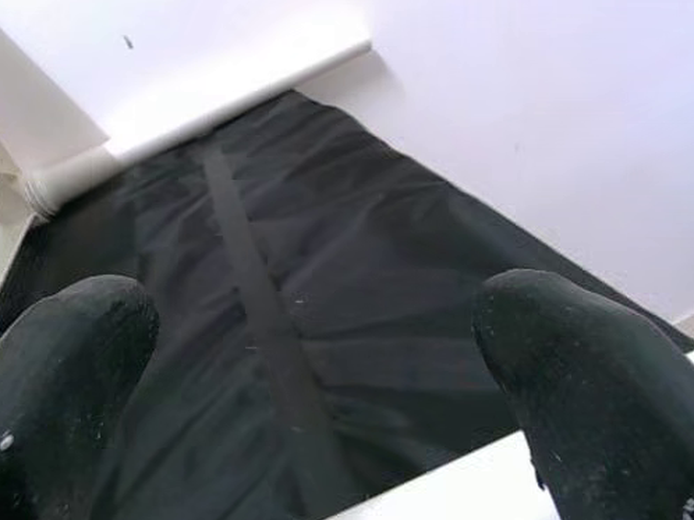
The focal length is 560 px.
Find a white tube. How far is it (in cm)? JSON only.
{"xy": [176, 112], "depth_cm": 54.0}
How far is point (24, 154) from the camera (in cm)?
53.1
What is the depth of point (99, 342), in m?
0.077
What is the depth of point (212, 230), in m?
0.372
